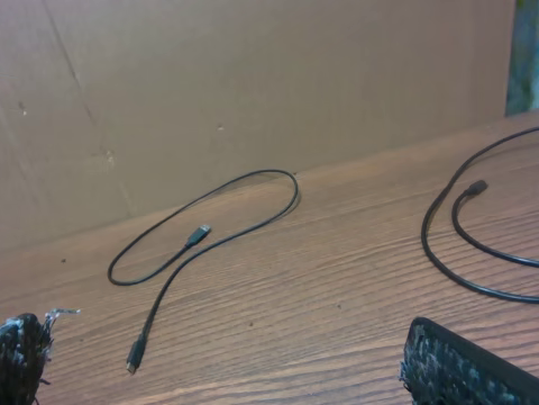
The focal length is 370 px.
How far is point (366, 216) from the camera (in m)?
0.461
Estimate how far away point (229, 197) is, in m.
0.617
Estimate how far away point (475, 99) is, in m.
0.595
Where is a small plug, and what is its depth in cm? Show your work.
Location: (139, 344)
Edges: (130, 372), (142, 336)
Apparent size = √((142 - 130)² + (372 - 336)²) = 38 px
True size ≈ 3.6 cm
Depth = focal length · true size / apparent size = 370 · 3.6 / 38 = 35.1 cm
